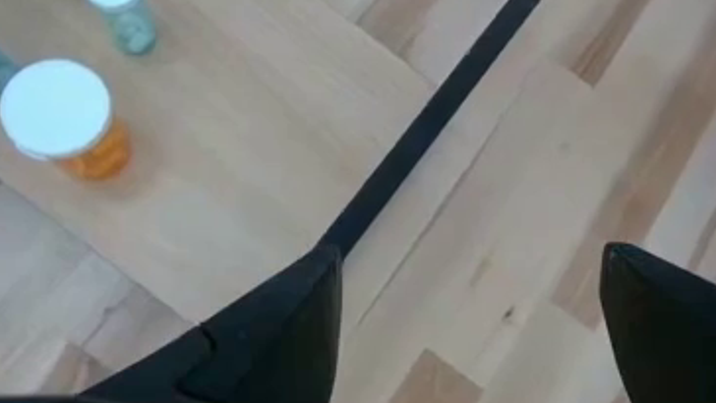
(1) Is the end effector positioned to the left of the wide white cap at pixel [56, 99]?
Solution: nope
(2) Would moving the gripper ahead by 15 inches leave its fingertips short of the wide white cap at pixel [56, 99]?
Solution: nope
